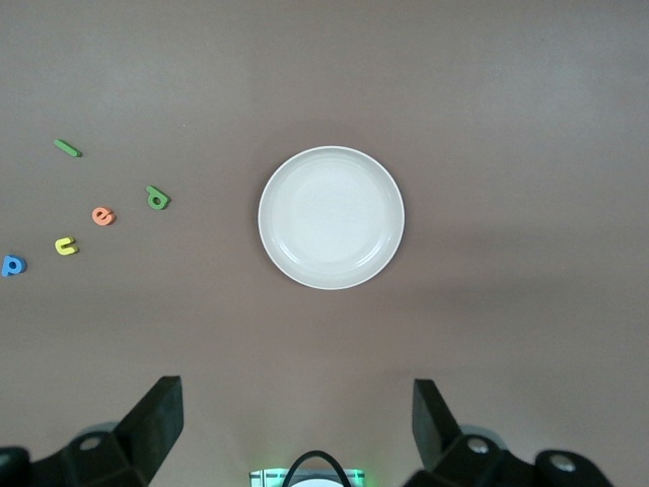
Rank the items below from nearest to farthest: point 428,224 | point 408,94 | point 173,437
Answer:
point 173,437 → point 408,94 → point 428,224

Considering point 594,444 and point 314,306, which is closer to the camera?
point 314,306

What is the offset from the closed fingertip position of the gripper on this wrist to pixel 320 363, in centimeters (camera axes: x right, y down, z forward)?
(0.1, 12.6, 44.9)

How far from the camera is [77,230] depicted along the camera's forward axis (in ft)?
1.817

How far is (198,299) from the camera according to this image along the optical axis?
1.915 feet

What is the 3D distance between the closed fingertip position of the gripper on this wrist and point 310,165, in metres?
0.401

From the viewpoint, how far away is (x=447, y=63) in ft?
1.659

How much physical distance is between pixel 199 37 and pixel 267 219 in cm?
24.7

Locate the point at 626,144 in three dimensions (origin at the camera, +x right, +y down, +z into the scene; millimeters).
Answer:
(412, -138, 535)

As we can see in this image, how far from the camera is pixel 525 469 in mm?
101

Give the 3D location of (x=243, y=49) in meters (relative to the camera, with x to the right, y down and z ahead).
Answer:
(-0.106, -0.250, 0.498)

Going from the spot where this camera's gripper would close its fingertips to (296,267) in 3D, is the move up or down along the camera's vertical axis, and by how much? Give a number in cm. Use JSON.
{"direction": "up", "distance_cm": 2.8}

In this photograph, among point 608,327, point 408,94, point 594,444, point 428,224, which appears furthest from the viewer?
point 594,444

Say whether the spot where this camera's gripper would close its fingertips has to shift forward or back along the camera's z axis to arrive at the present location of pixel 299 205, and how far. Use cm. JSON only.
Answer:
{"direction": "forward", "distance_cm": 38.2}

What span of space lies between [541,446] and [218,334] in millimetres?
570

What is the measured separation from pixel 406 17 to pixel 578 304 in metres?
0.484

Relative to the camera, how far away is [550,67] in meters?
0.509

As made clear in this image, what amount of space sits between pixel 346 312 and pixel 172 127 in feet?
1.171

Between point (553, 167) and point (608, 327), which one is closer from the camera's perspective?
point (553, 167)

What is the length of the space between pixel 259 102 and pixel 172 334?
0.364m

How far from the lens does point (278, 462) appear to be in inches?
25.99

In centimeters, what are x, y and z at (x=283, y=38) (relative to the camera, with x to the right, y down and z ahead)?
(-5.5, -26.3, 49.5)

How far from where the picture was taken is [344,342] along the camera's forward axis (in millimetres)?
605

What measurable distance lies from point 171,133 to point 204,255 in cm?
17.3

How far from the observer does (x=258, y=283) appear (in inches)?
22.79

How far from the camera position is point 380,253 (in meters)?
0.556

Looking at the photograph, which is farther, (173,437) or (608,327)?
(608,327)
